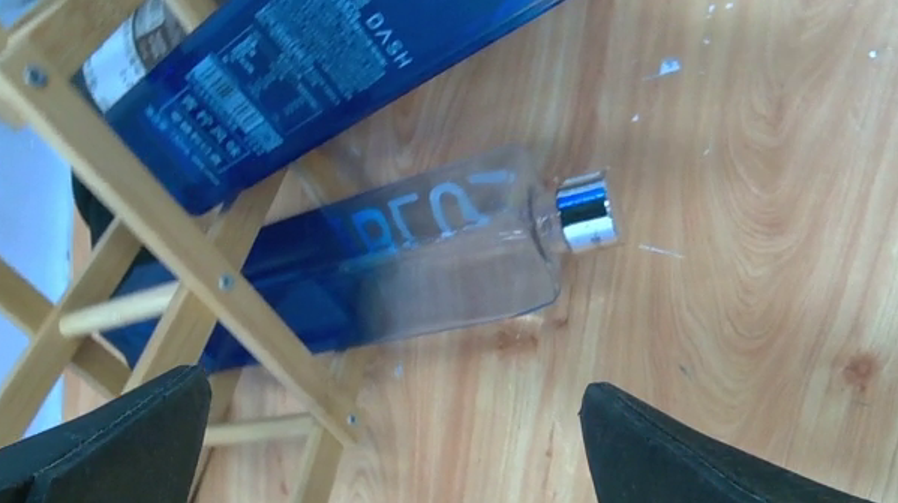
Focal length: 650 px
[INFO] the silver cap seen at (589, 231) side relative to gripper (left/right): right
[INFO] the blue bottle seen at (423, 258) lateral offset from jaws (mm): 11 right
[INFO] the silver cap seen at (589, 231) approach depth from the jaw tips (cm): 11.9
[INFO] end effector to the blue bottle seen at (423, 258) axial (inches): 5.4
